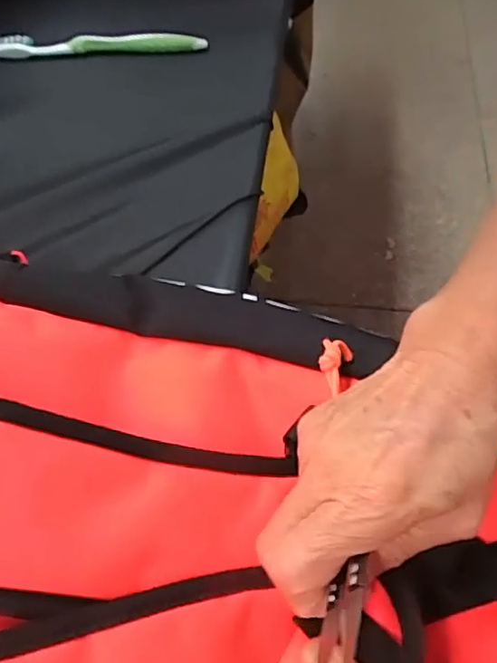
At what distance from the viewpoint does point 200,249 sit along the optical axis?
37.9cm

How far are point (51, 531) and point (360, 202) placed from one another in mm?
1329

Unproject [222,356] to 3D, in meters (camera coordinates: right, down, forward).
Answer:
(-0.015, 0.014, 0.320)

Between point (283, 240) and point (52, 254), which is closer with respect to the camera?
point (52, 254)

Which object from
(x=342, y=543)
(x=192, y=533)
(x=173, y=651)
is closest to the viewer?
(x=342, y=543)

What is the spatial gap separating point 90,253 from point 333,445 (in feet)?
0.742

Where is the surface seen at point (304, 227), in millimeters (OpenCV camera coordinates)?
(139, -257, 1439)

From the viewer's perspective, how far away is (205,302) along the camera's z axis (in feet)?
1.107

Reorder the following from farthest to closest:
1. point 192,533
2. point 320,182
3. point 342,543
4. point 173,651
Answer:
point 320,182 > point 192,533 > point 173,651 > point 342,543

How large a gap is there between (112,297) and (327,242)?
1.213 m

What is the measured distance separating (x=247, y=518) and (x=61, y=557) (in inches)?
3.43

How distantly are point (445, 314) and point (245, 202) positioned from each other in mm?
192

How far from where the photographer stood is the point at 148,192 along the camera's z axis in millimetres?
410

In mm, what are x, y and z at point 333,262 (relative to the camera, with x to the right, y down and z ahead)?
(223, -182, 1526)

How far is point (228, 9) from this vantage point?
22.85 inches

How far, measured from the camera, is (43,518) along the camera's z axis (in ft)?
0.755

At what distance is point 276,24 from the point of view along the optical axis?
56.8 cm

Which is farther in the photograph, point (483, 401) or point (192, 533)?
point (192, 533)

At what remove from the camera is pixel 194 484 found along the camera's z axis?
267mm

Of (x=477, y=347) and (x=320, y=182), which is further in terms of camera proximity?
(x=320, y=182)

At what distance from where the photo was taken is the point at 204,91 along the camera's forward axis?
1.713 feet

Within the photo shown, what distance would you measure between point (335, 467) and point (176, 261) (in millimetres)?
197

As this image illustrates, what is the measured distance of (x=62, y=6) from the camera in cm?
61.5
